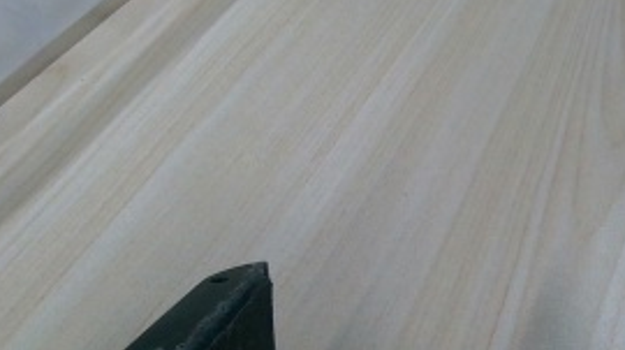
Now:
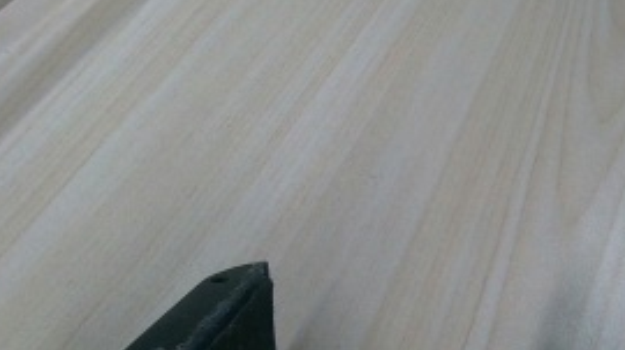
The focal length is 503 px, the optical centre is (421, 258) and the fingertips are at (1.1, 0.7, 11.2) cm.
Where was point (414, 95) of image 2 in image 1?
[442, 121]
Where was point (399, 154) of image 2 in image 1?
[428, 173]
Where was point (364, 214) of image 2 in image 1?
[397, 227]
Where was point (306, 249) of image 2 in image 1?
[345, 258]
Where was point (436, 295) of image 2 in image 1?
[462, 301]
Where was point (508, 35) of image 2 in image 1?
[527, 67]
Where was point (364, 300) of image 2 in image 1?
[397, 304]
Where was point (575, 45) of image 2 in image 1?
[589, 76]
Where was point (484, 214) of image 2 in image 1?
[506, 228]
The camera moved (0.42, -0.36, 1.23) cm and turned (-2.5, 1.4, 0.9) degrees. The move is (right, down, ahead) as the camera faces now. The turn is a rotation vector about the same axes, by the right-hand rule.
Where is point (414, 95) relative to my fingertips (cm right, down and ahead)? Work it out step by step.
Same point in image 1: (442, 121)
Lens distortion: small
Corrected for the turn = (442, 121) rotated by (2.5, -1.4, -0.9) degrees = (428, 97)
Disparity in x = 428 - 414 = 14 px
Pixels from centre = 428 - 421 = 7 px
Depth = (focal length * move right - pixels from centre * move ahead) / disparity = (503 * 0.42 - 7 * 1.23) / 14 = (211.26 - 8.61) / 14 = 202.65 / 14 = 14.5 cm
Right of the camera = (x - centre x) * depth / focal length = (414 - 421) * 14.5 / 503 = -0.2 cm
Down from the camera = (y - centre y) * depth / focal length = (95 - 258) * 14.5 / 503 = -4.7 cm
From the fingertips = (right, down, depth) - fingertips = (-0.2, -4.7, 14.5) - (1.1, 0.7, 11.2) = (-1.3, -5.4, 3.3) cm
Between the fingers? no
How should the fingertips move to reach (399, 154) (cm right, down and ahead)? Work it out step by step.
Same point in image 1: (428, 173)
Lens distortion: small
Corrected for the turn = (428, 173) rotated by (2.5, -1.4, -0.9) degrees = (414, 150)
Disparity in x = 414 - 399 = 15 px
Pixels from centre = 414 - 421 = -7 px
Depth = (focal length * move right - pixels from centre * move ahead) / disparity = (503 * 0.42 - (-7) * 1.23) / 15 = (211.26 - (-8.61)) / 15 = 219.87 / 15 = 14.7 cm
Right of the camera = (x - centre x) * depth / focal length = (399 - 421) * 14.7 / 503 = -0.6 cm
Down from the camera = (y - centre y) * depth / focal length = (154 - 258) * 14.7 / 503 = -3.0 cm
From the fingertips = (right, down, depth) - fingertips = (-0.6, -3.0, 14.7) - (1.1, 0.7, 11.2) = (-1.7, -3.7, 3.5) cm
Between the fingers? no
